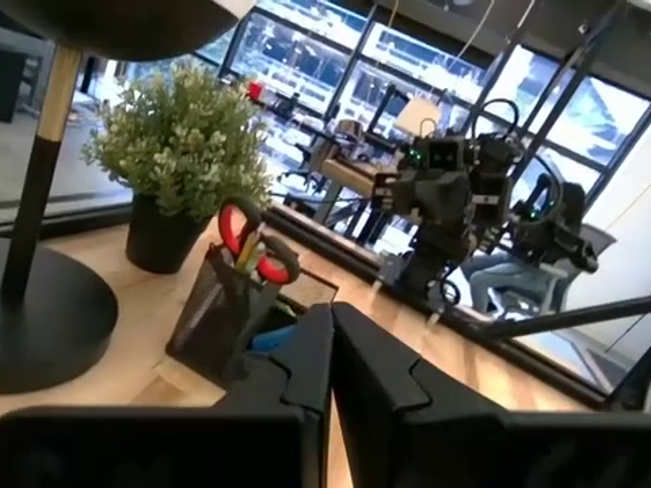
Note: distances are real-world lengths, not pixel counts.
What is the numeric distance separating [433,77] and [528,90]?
1052 millimetres

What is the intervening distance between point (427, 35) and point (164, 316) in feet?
18.027

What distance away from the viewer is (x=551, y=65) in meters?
4.928

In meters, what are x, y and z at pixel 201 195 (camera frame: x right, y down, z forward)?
(-0.117, -0.045, 0.404)

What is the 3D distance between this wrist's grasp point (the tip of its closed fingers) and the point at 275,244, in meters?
0.205

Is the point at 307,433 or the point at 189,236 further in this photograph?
the point at 189,236

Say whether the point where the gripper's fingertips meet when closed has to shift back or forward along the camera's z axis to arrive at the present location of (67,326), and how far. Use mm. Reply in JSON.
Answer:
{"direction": "forward", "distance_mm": 190}

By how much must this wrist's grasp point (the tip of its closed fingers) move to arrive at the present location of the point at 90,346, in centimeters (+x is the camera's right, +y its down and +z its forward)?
(-16.8, 5.2, 18.6)

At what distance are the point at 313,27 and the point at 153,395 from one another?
5362 millimetres

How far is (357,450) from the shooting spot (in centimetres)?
8.2

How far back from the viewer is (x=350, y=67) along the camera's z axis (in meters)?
5.022

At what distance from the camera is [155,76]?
39.6cm

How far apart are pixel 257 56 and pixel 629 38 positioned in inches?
156.03

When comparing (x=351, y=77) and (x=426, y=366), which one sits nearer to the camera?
(x=426, y=366)

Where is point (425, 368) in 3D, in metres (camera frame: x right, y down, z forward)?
(0.016, 0.020, 0.072)

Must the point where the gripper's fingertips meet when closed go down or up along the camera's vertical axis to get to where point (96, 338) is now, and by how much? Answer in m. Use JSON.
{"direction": "down", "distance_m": 0.048}

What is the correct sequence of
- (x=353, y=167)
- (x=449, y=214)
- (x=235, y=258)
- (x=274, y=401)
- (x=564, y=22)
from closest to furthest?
(x=274, y=401) < (x=235, y=258) < (x=449, y=214) < (x=353, y=167) < (x=564, y=22)

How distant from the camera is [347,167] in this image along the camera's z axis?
2.214 m

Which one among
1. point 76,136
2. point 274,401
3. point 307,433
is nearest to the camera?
point 307,433

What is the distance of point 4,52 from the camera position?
271.0 centimetres

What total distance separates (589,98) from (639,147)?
2.367 ft

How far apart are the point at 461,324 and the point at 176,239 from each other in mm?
511

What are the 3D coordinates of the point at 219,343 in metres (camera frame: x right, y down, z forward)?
(-0.088, 0.082, 0.355)

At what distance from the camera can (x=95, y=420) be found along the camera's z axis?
0.034 metres

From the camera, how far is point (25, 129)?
2992mm

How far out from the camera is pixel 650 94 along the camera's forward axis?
4.724 meters

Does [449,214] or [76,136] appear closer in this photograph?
[449,214]
